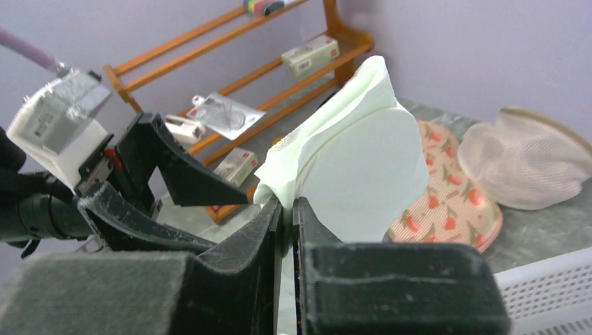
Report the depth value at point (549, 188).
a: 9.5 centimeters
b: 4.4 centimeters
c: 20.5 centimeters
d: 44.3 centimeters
d
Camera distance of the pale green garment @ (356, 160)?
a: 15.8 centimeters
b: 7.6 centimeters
a
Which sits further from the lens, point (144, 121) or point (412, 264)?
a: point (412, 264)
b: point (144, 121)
b
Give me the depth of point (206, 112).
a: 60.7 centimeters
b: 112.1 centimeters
a
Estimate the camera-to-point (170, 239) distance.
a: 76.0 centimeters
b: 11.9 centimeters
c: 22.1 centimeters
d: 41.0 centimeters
c
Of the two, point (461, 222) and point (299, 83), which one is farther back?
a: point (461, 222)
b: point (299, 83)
b
